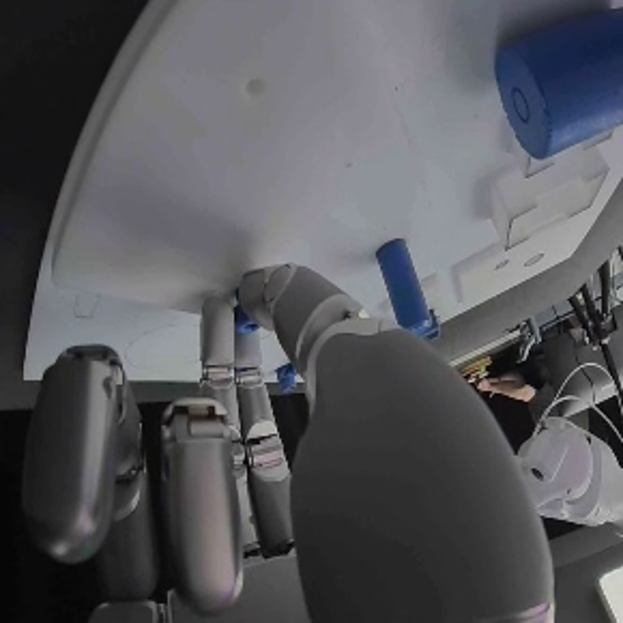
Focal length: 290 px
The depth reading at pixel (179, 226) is 9.4 cm.
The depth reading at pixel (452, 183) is 13.0 cm.
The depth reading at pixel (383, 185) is 11.9 cm.
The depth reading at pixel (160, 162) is 7.2 cm.
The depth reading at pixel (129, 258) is 9.5 cm.
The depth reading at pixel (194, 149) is 7.5 cm.
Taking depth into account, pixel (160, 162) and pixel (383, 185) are 8.6 cm apart.
